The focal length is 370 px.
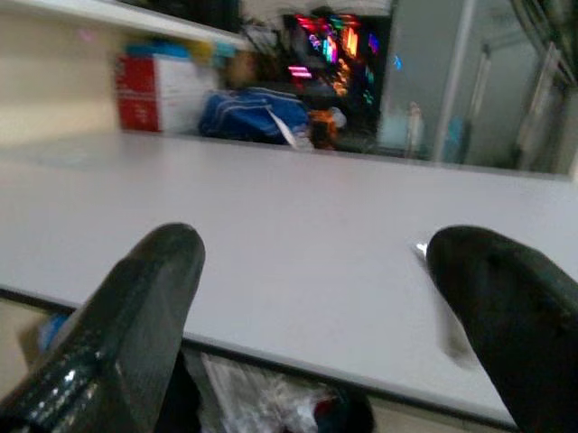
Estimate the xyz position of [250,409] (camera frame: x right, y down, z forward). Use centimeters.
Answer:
(-7.7, 39.0, 72.8)

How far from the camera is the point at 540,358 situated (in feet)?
0.22

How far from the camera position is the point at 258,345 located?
10.58 inches

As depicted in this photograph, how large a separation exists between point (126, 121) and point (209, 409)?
0.77 meters

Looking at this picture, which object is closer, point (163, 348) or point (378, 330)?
point (163, 348)

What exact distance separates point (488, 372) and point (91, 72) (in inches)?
42.44

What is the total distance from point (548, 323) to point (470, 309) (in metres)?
0.02

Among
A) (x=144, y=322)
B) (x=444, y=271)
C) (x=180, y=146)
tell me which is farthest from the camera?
(x=180, y=146)

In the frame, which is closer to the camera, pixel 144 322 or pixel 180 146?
pixel 144 322

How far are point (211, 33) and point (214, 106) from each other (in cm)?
23.4

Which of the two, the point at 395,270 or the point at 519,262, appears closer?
the point at 519,262

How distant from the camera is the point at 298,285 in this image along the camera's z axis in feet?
1.12

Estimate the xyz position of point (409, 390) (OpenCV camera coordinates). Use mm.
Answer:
(78, 114, 238)

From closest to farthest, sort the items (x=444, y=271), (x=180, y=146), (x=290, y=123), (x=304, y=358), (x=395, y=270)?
(x=444, y=271)
(x=304, y=358)
(x=395, y=270)
(x=180, y=146)
(x=290, y=123)

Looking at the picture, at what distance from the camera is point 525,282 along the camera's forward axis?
0.07 m

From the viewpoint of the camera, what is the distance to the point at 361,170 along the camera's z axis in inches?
31.83

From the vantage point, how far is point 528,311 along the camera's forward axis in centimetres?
6.9

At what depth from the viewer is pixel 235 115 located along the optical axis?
938 millimetres

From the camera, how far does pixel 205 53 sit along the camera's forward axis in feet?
3.48

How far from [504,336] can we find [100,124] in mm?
1085

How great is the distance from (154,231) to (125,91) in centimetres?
105.0

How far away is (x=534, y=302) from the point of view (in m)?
0.07

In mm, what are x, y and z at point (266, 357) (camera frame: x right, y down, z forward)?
(-16, 101, 258)
